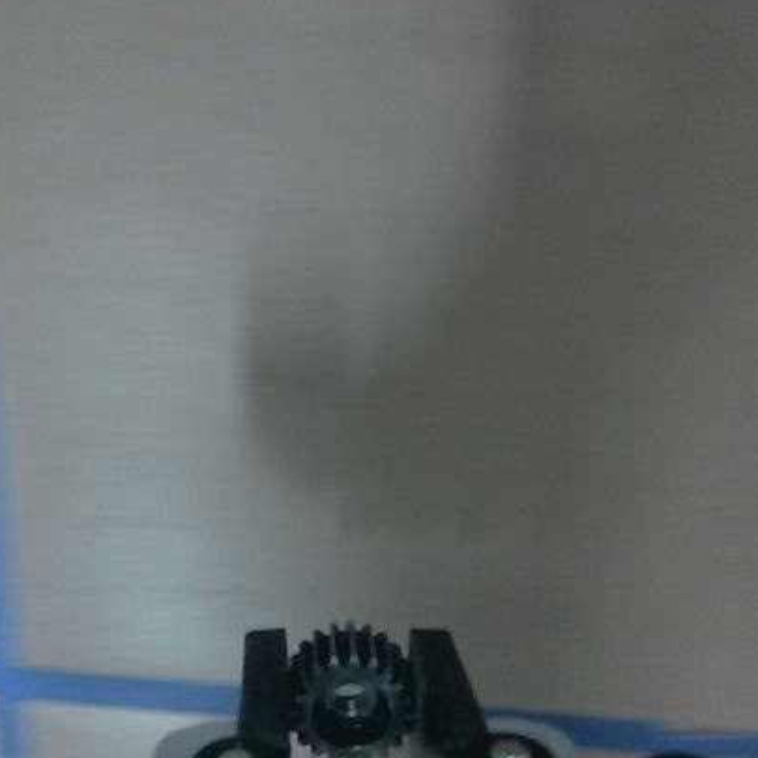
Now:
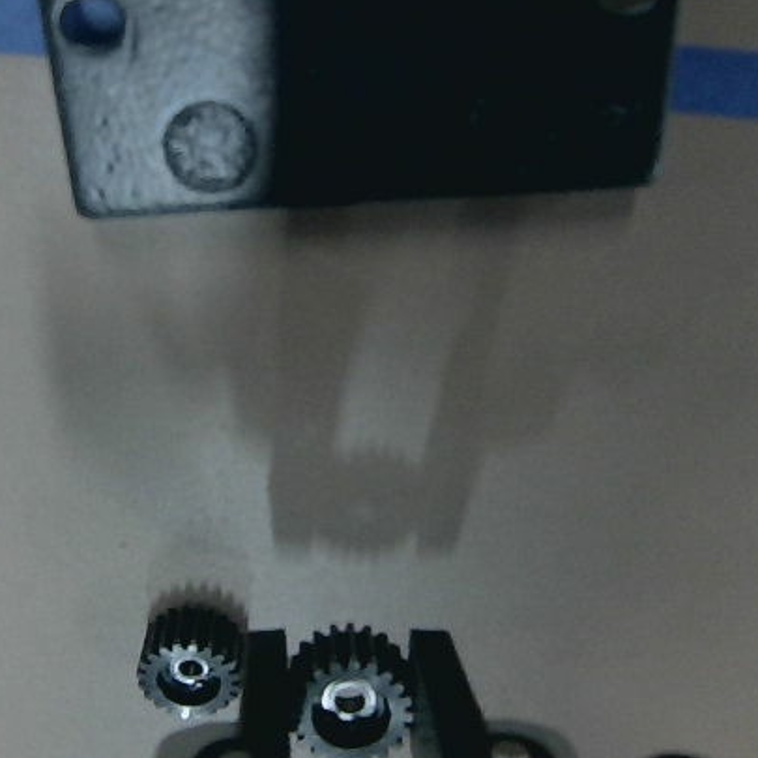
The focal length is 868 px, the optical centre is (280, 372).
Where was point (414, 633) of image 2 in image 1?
on the gripper
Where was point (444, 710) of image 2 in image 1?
on the gripper
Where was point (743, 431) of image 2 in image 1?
out of view
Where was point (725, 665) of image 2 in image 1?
out of view
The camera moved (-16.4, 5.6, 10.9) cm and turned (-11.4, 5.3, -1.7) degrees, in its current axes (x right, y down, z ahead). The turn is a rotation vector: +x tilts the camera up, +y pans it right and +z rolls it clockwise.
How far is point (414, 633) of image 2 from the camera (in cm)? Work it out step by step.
Match in image 1: it moves with the camera, so can't triangulate
Depth by eye ~ 15.3 cm
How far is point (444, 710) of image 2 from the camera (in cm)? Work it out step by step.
Match in image 1: it moves with the camera, so can't triangulate
Depth by eye ~ 12.6 cm
